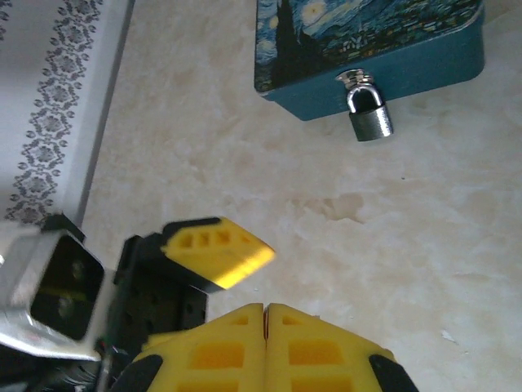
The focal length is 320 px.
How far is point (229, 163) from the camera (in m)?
0.40
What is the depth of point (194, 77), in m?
0.47
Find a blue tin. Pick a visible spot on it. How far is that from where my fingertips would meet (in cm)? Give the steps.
Where the fingertips would meet: at (263, 320), depth ≈ 9.3 cm
Blue tin: at (367, 42), depth ≈ 23.0 cm
Ahead = object depth - fingertip depth = 23.0 - 9.3 = 13.7 cm
Right of the fingertips ≈ 7.6 cm
Down from the fingertips ≈ -14.9 cm
Straight-line distance = sqrt(ahead^2 + right^2 + down^2) = sqrt(13.7^2 + 7.6^2 + (-14.9)^2) = 21.6 cm
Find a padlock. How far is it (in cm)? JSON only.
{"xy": [369, 113], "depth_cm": 27.0}
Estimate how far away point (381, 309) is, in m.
0.27
